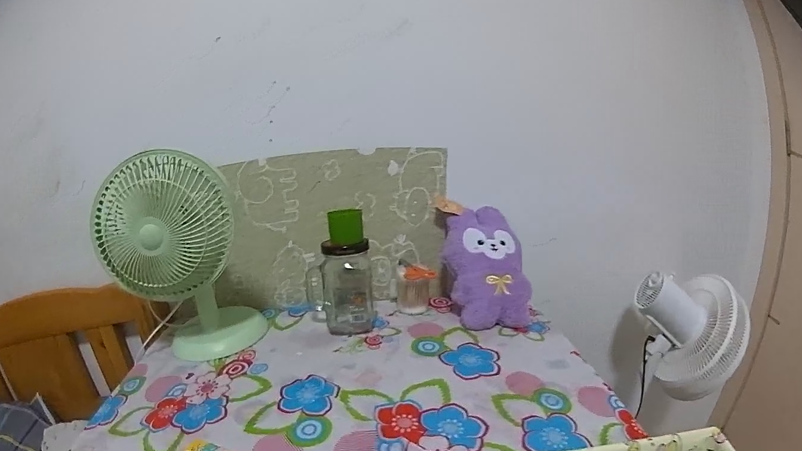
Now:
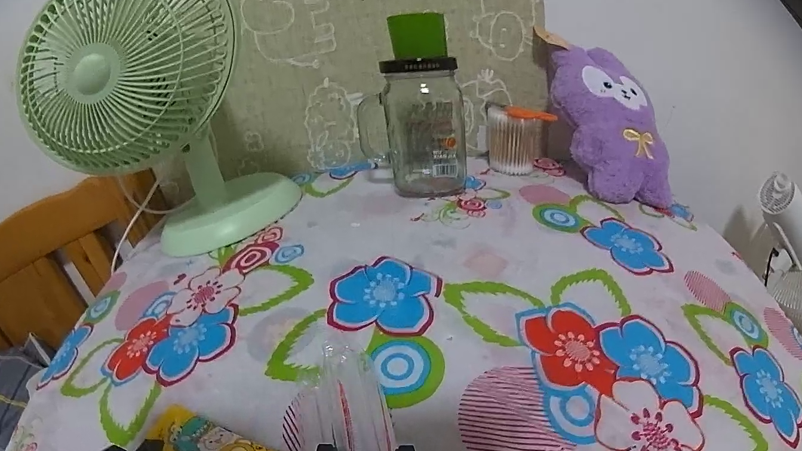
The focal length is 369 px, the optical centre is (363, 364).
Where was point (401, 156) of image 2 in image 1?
[331, 307]
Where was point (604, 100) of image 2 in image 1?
[475, 255]
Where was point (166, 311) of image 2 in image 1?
[182, 394]
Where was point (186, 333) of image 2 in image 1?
[197, 408]
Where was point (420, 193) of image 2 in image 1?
[343, 332]
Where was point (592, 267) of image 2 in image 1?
[435, 378]
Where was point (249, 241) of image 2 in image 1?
[234, 357]
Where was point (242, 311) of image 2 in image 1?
[230, 399]
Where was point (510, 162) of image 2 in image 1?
[409, 306]
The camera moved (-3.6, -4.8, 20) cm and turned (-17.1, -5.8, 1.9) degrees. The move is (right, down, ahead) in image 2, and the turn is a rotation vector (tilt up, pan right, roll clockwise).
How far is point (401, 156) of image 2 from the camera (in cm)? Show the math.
Match in image 1: (331, 307)
Lens distortion: too large to triangulate
Estimated depth ≈ 30.3 cm
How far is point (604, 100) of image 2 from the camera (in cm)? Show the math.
Match in image 1: (475, 255)
Lens distortion: too large to triangulate
Estimated depth ≈ 25.0 cm
